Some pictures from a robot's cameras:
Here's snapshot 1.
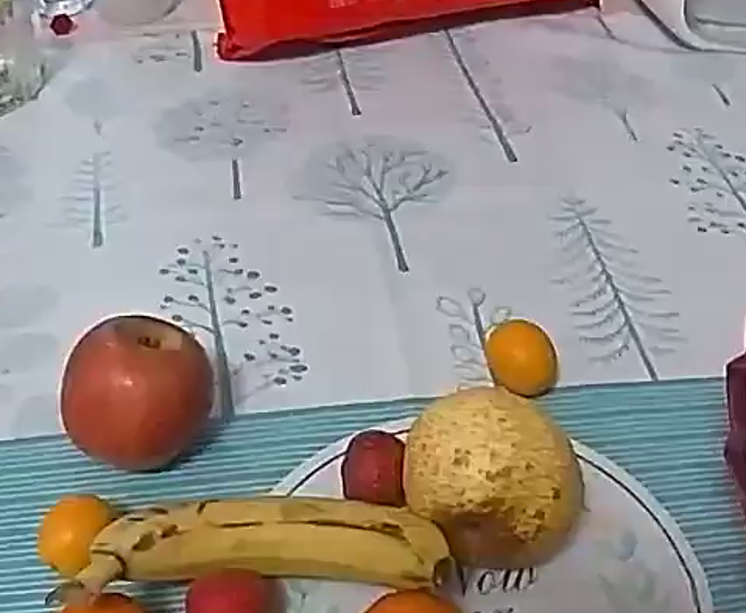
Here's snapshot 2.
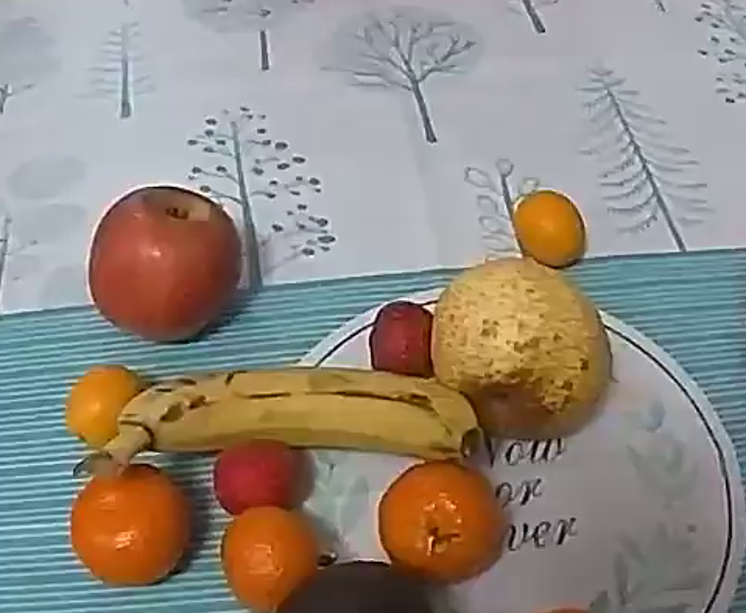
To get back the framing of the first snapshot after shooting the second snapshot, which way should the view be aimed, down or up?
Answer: Up.
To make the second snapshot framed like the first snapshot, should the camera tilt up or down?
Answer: Up.
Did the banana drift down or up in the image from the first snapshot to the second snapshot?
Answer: Up.
